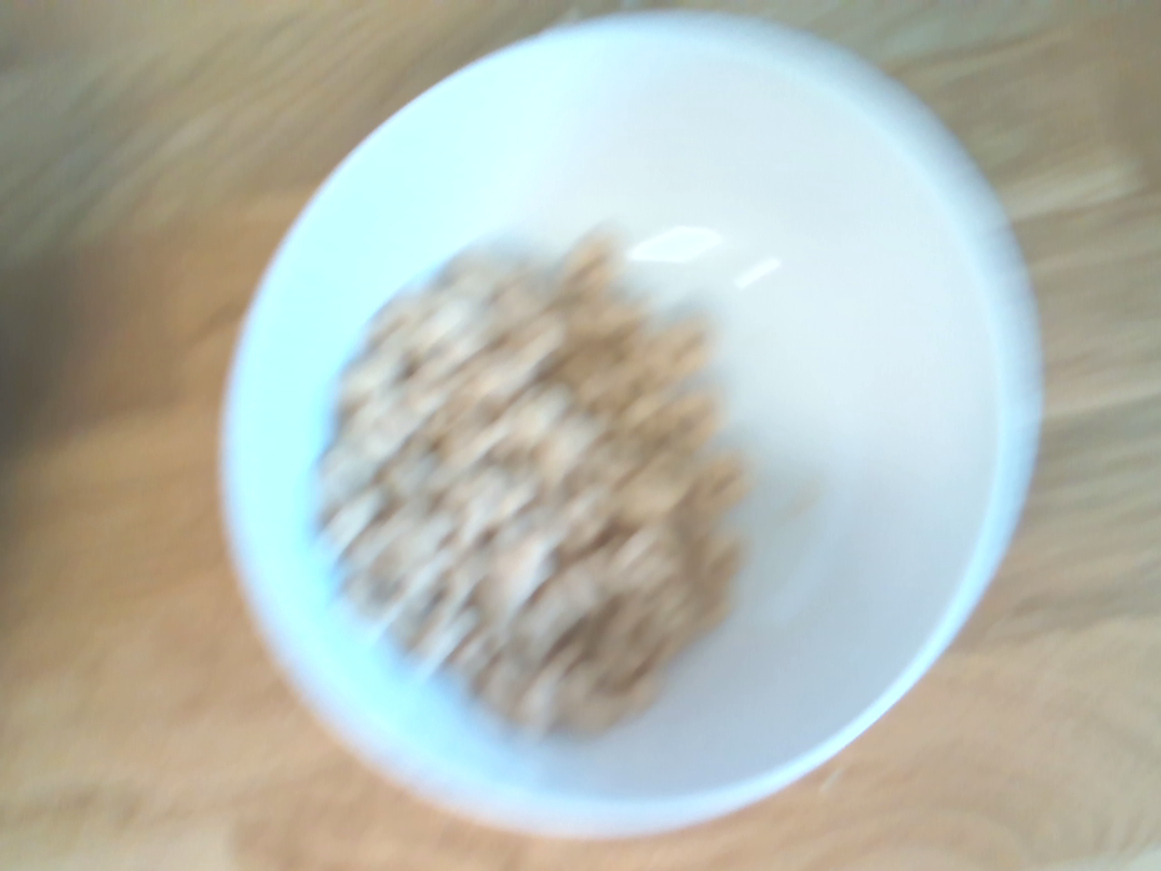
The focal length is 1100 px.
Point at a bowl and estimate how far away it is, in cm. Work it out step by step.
Location: (871, 365)
Edges: (289, 674), (974, 169)
Span in pixels = sqrt((974 - 289)^2 + (674 - 169)^2) = 851 px
Physical span: about 21.2 cm
Distance = focal length * physical span / span in pixels = 1100 * 21.2 / 851 = 27.4 cm
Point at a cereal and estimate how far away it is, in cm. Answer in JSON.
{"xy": [534, 543], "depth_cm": 24.7}
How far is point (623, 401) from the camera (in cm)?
26.1
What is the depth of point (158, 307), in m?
0.286
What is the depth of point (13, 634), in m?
0.272
